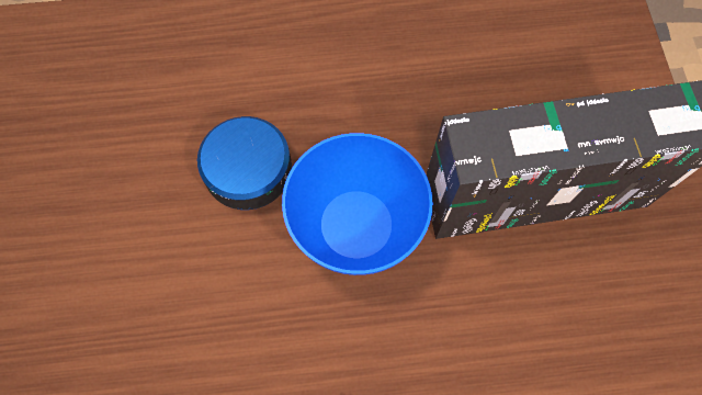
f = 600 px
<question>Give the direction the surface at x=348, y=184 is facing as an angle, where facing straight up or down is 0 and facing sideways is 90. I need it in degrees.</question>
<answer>56 degrees</answer>
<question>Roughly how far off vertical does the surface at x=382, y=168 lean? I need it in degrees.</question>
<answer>26 degrees</answer>
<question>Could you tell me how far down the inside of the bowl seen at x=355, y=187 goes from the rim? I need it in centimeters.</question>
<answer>6.2 cm</answer>
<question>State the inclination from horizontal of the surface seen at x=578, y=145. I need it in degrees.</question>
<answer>0 degrees</answer>
